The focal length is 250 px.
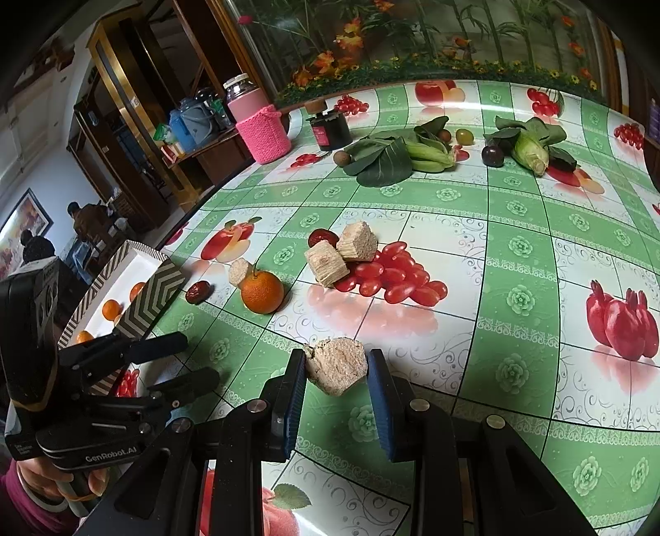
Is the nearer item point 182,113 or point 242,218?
point 242,218

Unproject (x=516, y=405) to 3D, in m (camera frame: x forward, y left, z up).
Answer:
(0.096, -0.095, -0.057)

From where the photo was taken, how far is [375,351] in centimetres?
11.6

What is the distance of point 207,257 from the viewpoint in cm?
28.0

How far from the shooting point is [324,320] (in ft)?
0.554

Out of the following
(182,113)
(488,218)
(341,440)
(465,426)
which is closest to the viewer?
(465,426)

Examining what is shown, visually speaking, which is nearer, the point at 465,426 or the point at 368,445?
the point at 465,426

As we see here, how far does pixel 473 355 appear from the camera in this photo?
4.80 inches

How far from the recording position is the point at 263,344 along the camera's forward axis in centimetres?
17.3

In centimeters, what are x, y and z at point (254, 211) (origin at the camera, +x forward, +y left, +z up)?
(30.9, 10.1, 10.7)

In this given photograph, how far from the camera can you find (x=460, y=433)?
6.6 centimetres

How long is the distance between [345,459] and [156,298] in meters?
0.243

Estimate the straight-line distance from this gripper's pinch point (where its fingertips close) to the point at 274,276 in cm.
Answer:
8.2

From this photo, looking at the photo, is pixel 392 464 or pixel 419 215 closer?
pixel 392 464

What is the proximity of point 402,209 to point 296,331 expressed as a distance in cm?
14.0

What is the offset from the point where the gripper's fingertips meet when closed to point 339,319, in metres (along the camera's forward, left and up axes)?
(0.036, -0.004, 0.019)

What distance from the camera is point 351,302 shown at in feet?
0.561

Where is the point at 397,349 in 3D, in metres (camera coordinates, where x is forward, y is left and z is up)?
(0.140, -0.038, -0.032)

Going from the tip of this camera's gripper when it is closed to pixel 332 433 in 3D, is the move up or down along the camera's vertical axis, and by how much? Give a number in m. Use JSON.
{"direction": "down", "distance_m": 0.039}

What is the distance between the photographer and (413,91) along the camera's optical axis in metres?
0.333

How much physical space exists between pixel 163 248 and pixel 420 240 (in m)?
0.385

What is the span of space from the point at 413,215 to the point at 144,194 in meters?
3.985

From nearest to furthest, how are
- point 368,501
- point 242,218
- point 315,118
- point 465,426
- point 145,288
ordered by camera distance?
point 465,426, point 368,501, point 145,288, point 242,218, point 315,118

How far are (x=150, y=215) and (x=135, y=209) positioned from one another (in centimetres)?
26.9

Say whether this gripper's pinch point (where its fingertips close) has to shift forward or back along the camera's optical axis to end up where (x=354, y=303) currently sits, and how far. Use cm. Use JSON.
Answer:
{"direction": "forward", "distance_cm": 4.0}

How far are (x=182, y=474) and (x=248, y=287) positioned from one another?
14.0 centimetres

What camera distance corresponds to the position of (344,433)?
4.72 inches
